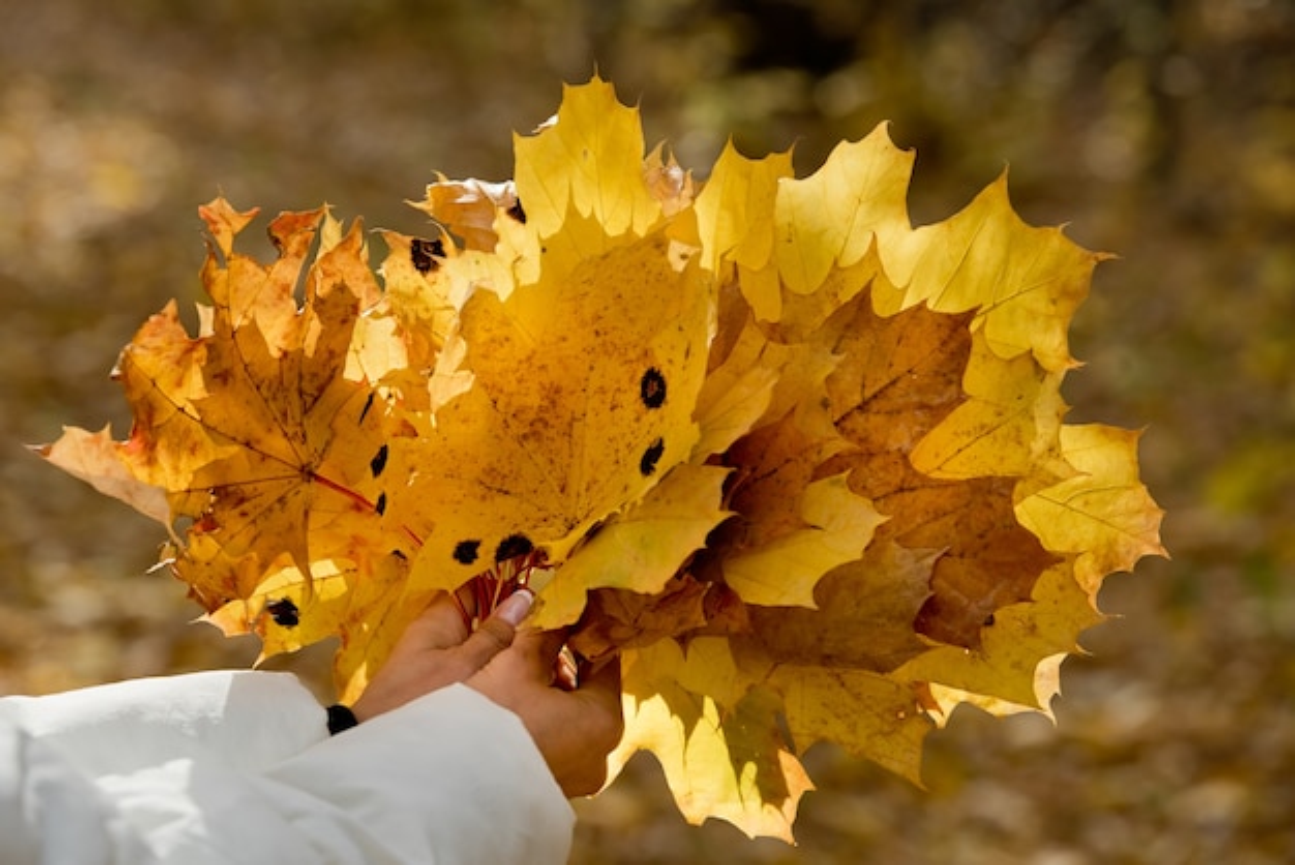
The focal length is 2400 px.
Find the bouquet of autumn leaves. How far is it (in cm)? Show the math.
Pixel: (654, 443)
Endpoints: (42, 452), (1151, 501)
Span in the image = √((1151 − 42)² + (501 − 452)²) = 1110 px
True span ≈ 45.0 cm
Distance from the camera = focal length × true span ÷ span in the image = 2400 × 45.0 ÷ 1110 = 97.3 cm
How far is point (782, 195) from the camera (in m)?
0.99
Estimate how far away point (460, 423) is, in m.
0.96
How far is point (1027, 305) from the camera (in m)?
1.00
